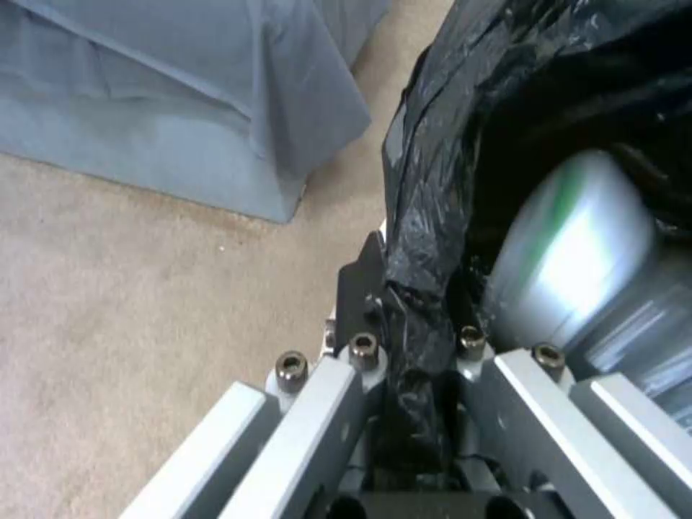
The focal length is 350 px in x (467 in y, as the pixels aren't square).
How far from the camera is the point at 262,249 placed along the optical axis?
1.821 ft

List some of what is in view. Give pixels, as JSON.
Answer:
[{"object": "bag", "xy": [414, 339]}]

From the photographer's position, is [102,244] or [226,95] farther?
[102,244]

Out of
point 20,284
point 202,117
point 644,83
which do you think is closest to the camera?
point 644,83

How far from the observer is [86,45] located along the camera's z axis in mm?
411

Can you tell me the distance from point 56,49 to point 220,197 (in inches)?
9.39

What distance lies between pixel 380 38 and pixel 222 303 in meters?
0.566

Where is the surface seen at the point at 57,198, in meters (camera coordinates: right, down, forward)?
(-0.527, -0.091, 0.638)

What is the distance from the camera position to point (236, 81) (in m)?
0.388

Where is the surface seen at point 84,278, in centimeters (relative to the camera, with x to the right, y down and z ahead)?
(-41.5, 1.7, 55.5)

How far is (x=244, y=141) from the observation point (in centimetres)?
46.6

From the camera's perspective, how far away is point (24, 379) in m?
0.486

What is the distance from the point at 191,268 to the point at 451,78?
515 millimetres

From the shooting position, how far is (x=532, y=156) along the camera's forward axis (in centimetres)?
16.8

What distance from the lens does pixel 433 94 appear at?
11.9 centimetres

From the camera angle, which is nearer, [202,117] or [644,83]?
[644,83]

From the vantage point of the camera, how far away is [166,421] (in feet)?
1.464
